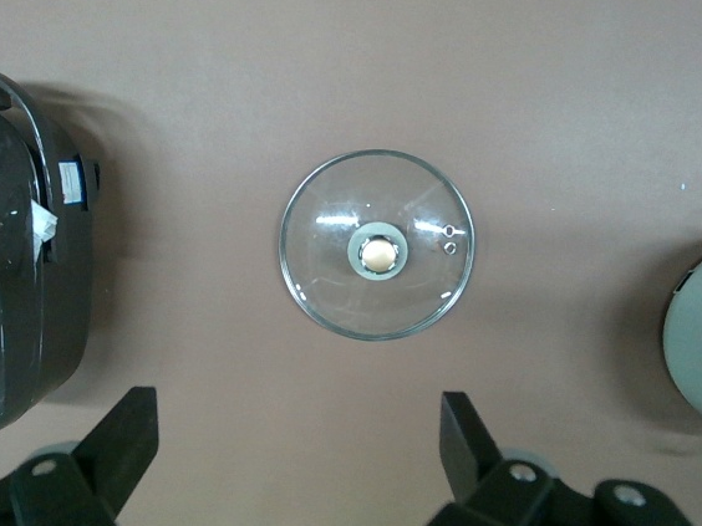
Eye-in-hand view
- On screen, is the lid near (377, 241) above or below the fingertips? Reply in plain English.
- In the image, the lid near (377, 241) is above the fingertips.
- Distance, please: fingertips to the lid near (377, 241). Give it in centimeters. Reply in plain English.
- roughly 38.9 cm
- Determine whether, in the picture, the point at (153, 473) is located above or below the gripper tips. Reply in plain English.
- The point at (153, 473) appears below the gripper tips in the picture.
